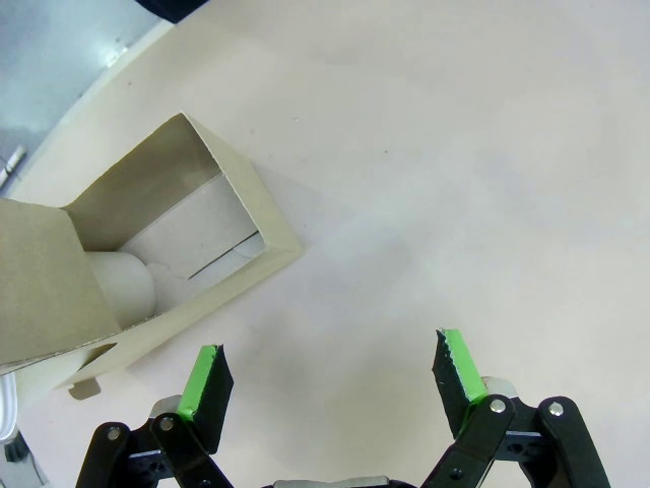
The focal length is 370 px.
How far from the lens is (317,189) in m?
0.248

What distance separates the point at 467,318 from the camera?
0.743ft

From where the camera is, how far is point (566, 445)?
68 millimetres

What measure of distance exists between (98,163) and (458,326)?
0.320 meters

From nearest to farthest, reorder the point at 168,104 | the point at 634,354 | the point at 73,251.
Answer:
the point at 73,251 < the point at 634,354 < the point at 168,104

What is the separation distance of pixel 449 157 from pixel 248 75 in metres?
0.165

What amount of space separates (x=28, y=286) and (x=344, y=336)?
0.186 m

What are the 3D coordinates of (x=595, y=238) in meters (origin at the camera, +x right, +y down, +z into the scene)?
(0.196, -0.008, 0.216)

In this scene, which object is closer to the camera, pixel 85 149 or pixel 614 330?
pixel 614 330

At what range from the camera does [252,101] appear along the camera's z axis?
0.261 metres

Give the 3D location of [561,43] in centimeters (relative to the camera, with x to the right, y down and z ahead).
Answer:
(19.8, -17.3, 22.9)

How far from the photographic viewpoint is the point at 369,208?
24.2 centimetres

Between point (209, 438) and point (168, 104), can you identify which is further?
point (168, 104)

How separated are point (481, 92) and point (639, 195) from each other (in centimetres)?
15.3

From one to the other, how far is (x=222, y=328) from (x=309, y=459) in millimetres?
112

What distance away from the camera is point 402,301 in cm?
23.4

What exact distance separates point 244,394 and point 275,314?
6.4 cm

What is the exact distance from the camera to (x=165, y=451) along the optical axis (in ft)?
0.251

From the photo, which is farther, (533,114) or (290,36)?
(290,36)

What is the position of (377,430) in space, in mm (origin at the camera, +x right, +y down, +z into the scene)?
(36, 123, 229)

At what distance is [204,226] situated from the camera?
258 millimetres

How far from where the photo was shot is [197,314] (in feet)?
0.729

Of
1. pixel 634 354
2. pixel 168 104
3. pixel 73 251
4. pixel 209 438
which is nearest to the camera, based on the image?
pixel 209 438
